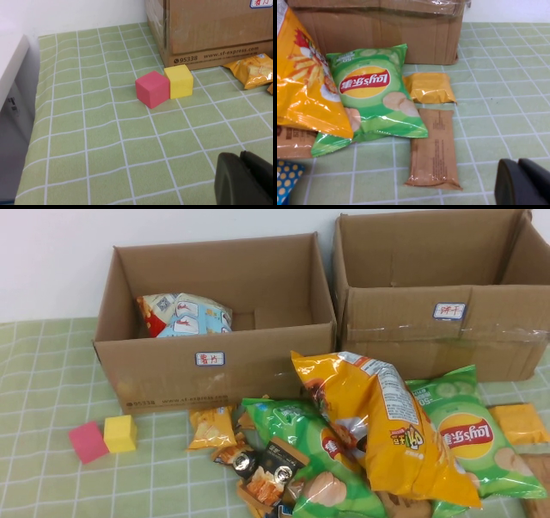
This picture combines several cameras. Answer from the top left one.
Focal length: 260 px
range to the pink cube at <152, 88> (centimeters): 37
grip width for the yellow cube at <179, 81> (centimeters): 4
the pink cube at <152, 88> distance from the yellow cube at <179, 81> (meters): 0.04
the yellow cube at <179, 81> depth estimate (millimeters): 387
